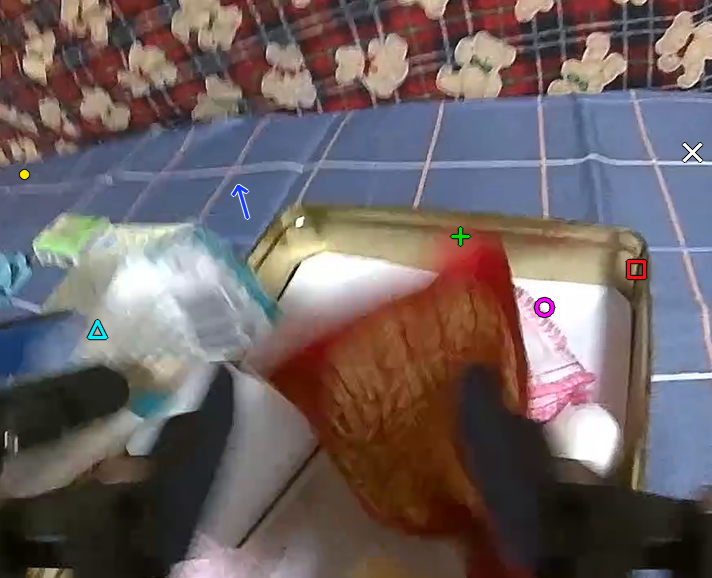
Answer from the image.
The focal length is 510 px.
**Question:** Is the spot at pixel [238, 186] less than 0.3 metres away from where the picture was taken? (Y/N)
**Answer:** N

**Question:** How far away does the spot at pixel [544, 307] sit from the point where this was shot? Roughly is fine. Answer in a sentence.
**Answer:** I'd say 0.24 metres.

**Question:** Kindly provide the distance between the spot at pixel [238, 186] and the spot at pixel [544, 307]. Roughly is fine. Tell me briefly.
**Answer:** roughly 0.28 metres

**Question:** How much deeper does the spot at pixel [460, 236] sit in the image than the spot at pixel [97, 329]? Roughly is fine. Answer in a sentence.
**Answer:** It's 0.12 metres deeper.

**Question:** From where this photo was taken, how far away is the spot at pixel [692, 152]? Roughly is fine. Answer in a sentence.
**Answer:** I'd say 0.31 metres.

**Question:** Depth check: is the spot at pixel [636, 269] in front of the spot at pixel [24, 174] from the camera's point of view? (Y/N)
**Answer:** Y

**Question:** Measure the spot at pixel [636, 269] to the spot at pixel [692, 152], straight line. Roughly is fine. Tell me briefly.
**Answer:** Somewhere around 0.19 metres.

